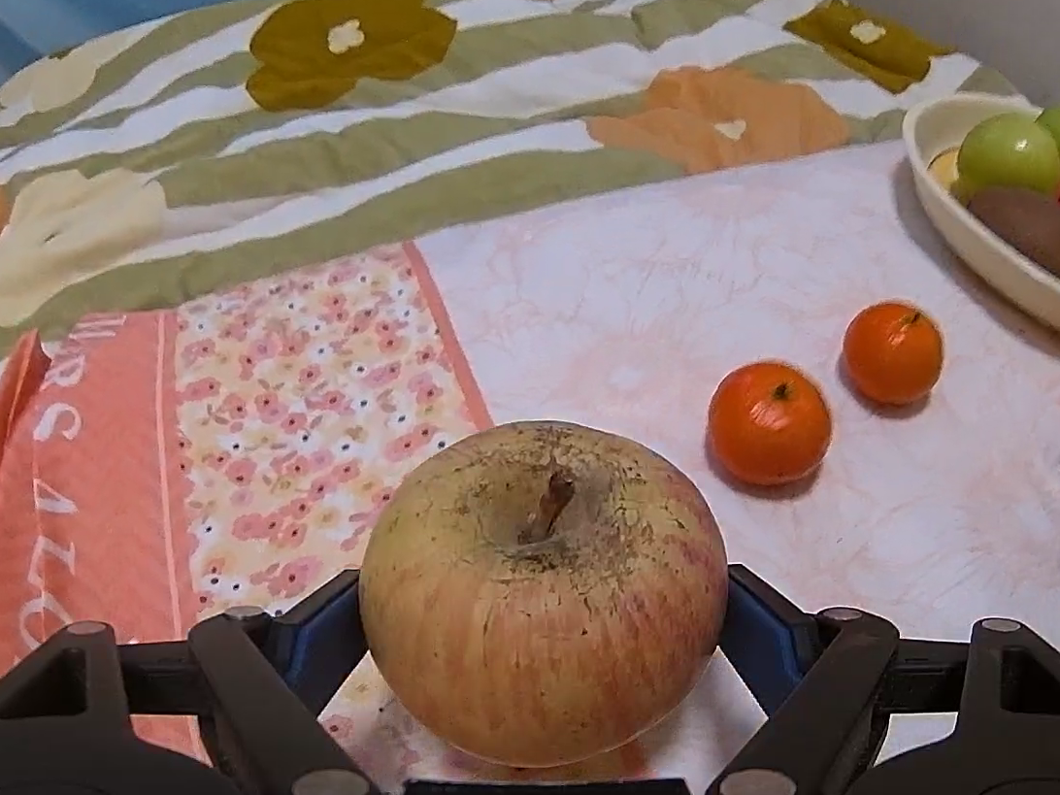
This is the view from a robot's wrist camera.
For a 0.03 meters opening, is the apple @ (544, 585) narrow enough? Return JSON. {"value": false}
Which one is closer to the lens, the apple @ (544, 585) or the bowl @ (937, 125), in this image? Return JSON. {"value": "apple"}
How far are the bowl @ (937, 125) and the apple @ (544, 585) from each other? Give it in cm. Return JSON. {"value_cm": 34.6}
